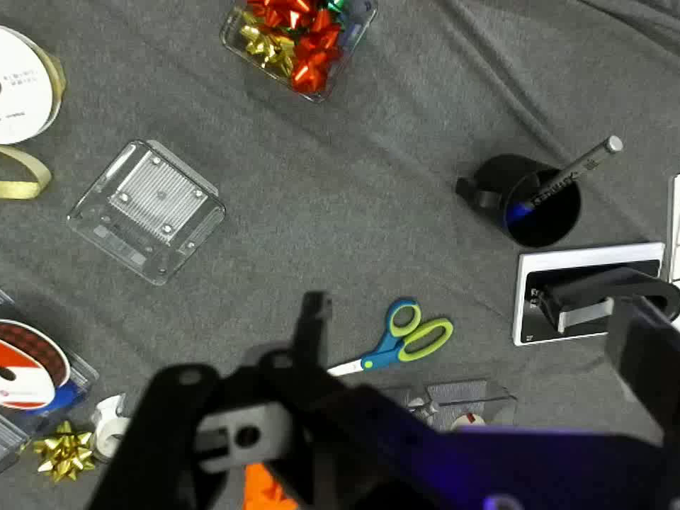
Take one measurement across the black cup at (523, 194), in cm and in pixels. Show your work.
Physical size ≈ 12.1 cm
Endpoints: (483, 163), (570, 231)
Apparent size = sqrt((570 - 483)^2 + (231 - 163)^2) = 110 px
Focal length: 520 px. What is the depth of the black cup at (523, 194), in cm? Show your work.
Distance = focal length * physical size / apparent size = 520 * 12.1 / 110 = 57.2 cm
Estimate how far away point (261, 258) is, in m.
0.59
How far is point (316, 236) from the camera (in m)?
0.59
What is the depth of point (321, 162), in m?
0.56
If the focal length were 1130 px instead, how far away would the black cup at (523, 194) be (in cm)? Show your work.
Distance = focal length * physical size / apparent size = 1130 * 12.1 / 110 = 124.3 cm
